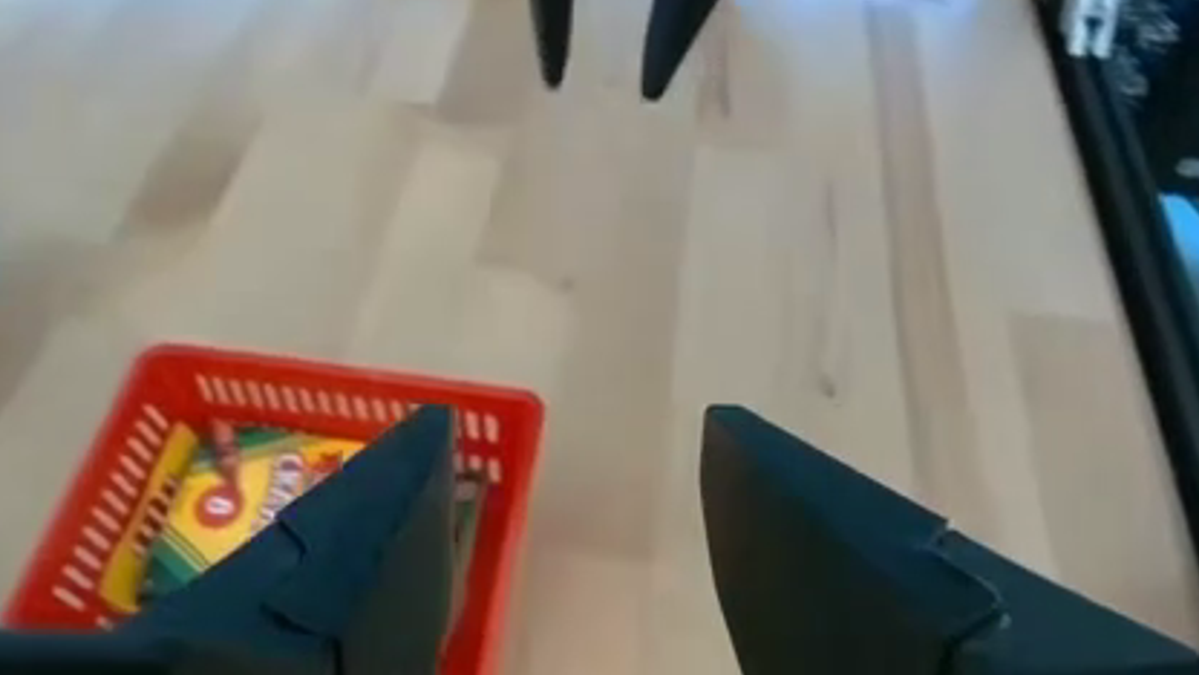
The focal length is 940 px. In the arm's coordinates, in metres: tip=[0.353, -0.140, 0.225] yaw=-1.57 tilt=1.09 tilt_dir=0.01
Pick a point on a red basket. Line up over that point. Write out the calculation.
Red basket: at (197, 387)
Where the gripper would land: below the picture
Gap right in the picture ≈ -0.127 m
Gap up in the picture ≈ 0.151 m
Picture right, in the arm's axes = (cos(yaw), sin(yaw)) = (cos(-1.57), sin(-1.57)) = (0.001, -1.000)
Picture up, in the arm's axes = (-sin(yaw), cos(yaw)) = (1.000, 0.001)
Move = gap right × picture right + gap up × picture up = -0.127 × (0.001, -1.000) + 0.151 × (1.000, 0.001) = (0.151, 0.127) m
Target = tip + move = (0.353, -0.140) + (0.151, 0.127) = (0.504, -0.013) m
Distance to move = √(0.151² + 0.127²) = 0.197 m
Lined up before the move (within 0.02 m)? 0.197 ≥ 0.02, so no
